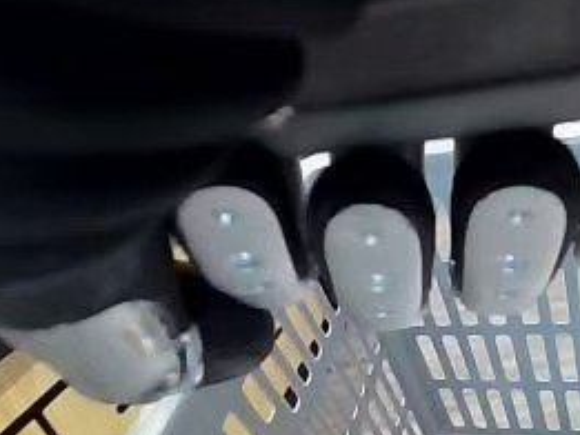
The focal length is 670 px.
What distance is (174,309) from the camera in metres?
0.083

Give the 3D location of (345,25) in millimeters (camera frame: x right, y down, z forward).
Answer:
(5, -16, 60)

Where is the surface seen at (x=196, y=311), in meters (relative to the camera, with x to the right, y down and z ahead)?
(-0.012, 0.013, 0.091)

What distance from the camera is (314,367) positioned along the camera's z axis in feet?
0.958

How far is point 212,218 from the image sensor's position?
0.254 ft

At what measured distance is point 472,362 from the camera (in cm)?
34.1

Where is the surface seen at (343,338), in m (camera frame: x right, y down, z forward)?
(0.026, 0.058, 0.318)

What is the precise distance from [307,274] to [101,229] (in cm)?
2.7

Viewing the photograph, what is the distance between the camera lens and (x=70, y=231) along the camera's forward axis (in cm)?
6.7

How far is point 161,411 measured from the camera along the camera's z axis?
0.710ft

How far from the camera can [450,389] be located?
361 millimetres

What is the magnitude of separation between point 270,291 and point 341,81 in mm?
33

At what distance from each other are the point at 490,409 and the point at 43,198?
13.41 inches

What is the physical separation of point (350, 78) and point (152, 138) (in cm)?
1.9

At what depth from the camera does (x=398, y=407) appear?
1.182 feet

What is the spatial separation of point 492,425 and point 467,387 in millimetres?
33

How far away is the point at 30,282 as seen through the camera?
0.074m

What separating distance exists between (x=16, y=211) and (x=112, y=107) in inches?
0.54
